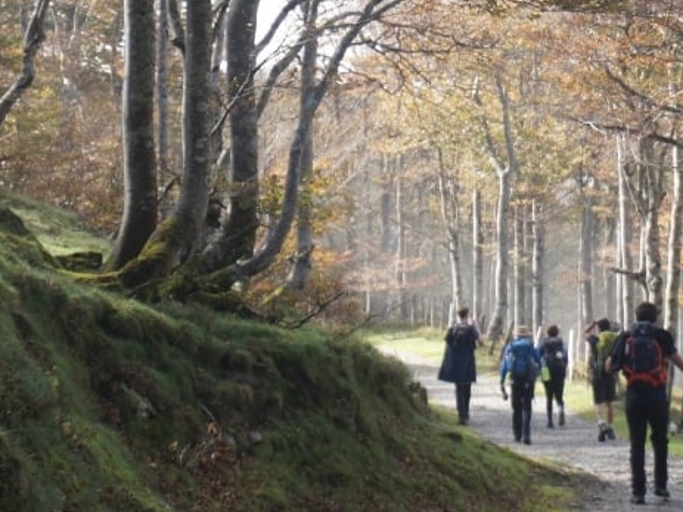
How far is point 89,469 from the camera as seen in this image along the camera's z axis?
7937 millimetres

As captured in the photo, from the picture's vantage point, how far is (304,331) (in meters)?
13.8

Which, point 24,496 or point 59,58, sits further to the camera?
point 59,58

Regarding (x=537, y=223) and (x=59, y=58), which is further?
(x=537, y=223)

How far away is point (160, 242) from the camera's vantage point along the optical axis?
12.3m

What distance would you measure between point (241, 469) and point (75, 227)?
9.27 meters

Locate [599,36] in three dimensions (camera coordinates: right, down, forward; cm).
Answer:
(461, -393, 2029)

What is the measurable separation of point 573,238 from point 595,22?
57.7m

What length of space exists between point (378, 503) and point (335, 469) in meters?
0.52

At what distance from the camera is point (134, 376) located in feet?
33.2

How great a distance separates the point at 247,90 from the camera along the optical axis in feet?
45.1

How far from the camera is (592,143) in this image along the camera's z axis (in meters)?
28.5

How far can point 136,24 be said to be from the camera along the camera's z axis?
1196 cm

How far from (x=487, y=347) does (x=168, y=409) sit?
28352 mm

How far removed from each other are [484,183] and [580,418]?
66.0ft

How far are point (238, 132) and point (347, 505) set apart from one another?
5.87 meters

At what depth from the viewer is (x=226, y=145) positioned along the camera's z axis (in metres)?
22.1

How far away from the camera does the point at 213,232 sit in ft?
51.7

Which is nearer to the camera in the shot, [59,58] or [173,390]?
[173,390]

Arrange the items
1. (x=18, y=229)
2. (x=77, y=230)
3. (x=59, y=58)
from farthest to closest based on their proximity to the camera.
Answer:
(x=59, y=58)
(x=77, y=230)
(x=18, y=229)

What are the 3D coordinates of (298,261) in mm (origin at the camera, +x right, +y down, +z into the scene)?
(-721, 98, 19157)

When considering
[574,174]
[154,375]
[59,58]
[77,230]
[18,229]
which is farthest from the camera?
[574,174]

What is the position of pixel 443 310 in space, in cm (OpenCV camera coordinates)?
(634, 340, 7119)
